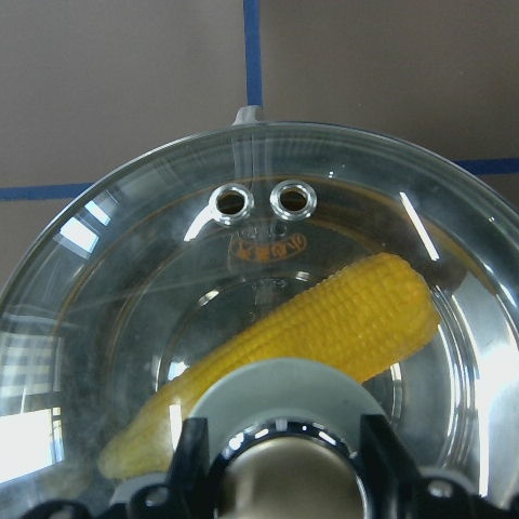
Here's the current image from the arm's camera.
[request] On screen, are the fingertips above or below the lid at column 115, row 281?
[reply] In the picture, the fingertips are below the lid at column 115, row 281.
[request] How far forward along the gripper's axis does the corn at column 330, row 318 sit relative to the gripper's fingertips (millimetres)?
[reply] The corn at column 330, row 318 is 70 millimetres ahead.
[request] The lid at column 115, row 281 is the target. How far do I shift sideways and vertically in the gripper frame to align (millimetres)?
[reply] It's 72 millimetres to the left and 42 millimetres up in the gripper's frame.
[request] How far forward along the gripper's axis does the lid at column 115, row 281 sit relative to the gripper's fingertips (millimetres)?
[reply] The lid at column 115, row 281 is 74 millimetres ahead.
